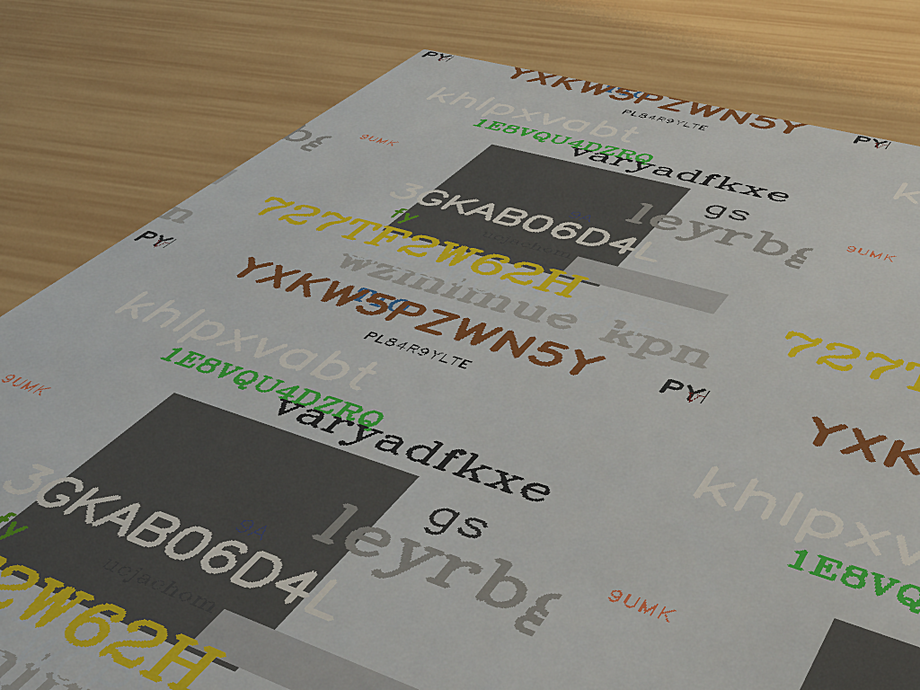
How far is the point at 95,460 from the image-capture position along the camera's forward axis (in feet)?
0.861

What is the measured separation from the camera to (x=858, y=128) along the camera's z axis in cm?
38.4

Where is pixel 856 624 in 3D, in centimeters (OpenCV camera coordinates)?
(6.2, 4.4, 22.4)

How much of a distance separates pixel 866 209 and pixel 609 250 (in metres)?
0.066

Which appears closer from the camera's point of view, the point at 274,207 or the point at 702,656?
the point at 702,656

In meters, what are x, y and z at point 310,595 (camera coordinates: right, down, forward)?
(-0.024, 0.041, 0.231)

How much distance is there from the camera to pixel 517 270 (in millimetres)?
320

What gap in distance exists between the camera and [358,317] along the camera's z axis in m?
0.304

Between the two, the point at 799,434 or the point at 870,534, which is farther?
the point at 799,434

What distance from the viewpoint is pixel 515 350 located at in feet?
0.959

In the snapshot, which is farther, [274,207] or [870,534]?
[274,207]

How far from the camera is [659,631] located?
0.224 metres

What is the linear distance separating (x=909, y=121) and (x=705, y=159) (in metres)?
0.063

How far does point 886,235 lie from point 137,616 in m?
0.196

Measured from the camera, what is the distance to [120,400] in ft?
0.914

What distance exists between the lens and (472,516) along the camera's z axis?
0.813ft

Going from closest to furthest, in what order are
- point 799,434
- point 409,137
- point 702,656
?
point 702,656, point 799,434, point 409,137

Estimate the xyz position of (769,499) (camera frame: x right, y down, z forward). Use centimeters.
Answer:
(5.4, 2.7, 25.1)

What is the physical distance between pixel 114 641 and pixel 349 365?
84 millimetres

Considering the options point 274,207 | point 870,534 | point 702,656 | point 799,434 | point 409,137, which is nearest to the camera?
point 702,656

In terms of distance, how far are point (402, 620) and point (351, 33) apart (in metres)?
0.266

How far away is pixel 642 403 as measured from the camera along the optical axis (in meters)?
0.276

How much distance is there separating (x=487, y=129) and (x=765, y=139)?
74mm
